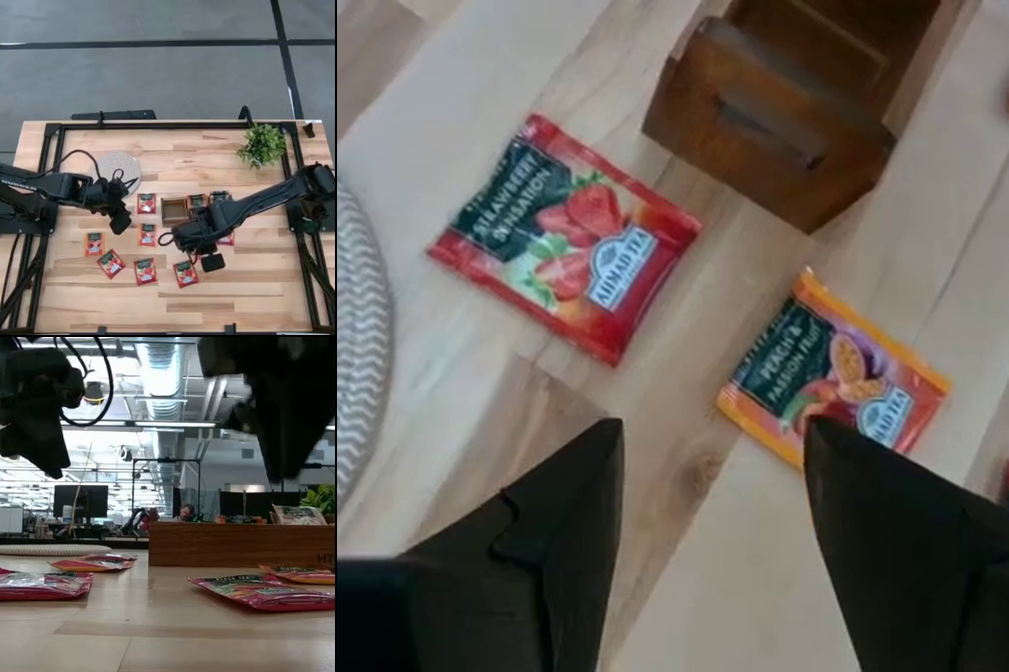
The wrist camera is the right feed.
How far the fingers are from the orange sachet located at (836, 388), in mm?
129 millimeters
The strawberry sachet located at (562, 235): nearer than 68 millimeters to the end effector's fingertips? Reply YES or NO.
NO
